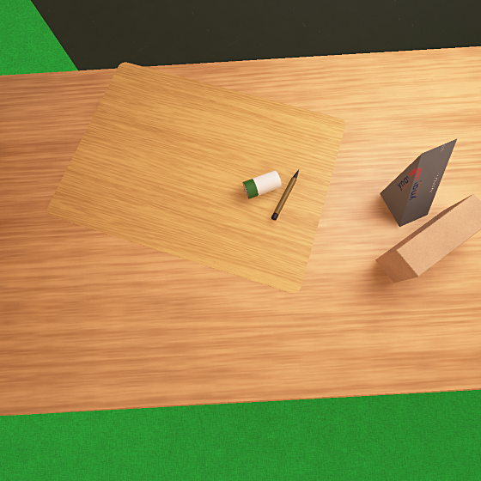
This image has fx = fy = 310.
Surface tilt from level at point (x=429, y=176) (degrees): 64 degrees
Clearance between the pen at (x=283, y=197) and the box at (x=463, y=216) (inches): 5.8 inches
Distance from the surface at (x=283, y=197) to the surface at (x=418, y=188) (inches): 6.8 inches
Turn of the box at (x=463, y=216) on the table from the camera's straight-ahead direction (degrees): 60 degrees
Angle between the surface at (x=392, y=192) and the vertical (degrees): 0 degrees
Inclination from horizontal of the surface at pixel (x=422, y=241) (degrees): 0 degrees
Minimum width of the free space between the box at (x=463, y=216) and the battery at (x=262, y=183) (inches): 6.5 inches
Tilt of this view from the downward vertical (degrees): 14 degrees
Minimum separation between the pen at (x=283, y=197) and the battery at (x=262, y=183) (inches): 0.3 inches
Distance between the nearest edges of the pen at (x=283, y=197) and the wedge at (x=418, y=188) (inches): 4.8 inches
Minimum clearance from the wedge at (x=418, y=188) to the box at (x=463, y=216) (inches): 0.3 inches
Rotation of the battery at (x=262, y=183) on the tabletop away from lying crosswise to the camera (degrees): 21 degrees
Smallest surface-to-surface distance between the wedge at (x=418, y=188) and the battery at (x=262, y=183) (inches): 5.8 inches
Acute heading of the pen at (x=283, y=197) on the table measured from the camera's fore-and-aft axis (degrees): 32 degrees
